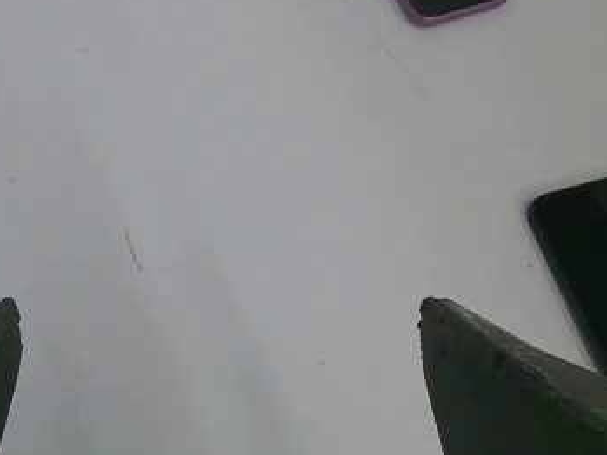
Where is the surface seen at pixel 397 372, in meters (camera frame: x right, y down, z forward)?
(0.049, 0.076, 0.363)

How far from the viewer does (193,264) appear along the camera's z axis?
0.376 meters

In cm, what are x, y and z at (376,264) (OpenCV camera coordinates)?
(4.0, 2.1, 38.5)

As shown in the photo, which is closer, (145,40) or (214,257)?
(214,257)

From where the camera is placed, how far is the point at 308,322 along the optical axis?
369mm

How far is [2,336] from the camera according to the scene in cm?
12.9

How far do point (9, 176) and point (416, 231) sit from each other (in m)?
0.240

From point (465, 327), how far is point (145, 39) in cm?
36.0

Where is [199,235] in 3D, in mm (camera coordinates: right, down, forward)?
(-60, 5, 383)

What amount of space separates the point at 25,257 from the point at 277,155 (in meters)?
0.157

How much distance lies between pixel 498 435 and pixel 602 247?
31.3 centimetres

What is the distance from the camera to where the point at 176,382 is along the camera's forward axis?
0.351m

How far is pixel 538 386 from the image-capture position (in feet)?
0.319

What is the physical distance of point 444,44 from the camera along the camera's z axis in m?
0.446

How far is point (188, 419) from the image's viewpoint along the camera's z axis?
0.344 metres

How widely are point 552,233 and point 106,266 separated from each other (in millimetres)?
249

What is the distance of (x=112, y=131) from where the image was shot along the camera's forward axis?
1.326 feet

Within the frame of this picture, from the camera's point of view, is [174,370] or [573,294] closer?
[174,370]

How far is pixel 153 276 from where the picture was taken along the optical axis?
14.62 inches

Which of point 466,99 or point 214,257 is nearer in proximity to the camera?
point 214,257

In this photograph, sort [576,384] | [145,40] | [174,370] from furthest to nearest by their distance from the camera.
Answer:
[145,40]
[174,370]
[576,384]

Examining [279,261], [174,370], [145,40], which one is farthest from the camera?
[145,40]

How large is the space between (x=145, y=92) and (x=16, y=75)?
0.276ft
